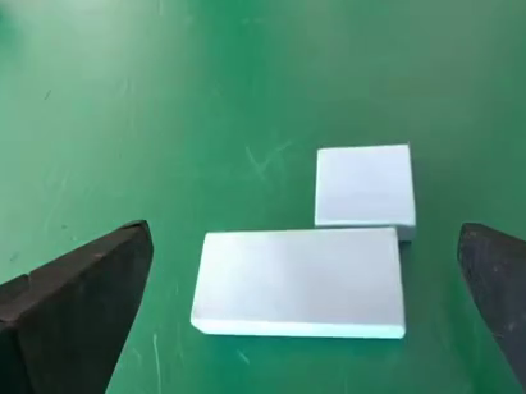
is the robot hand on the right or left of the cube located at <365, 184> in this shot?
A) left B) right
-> A) left
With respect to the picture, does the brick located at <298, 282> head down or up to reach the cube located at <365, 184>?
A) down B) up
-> B) up
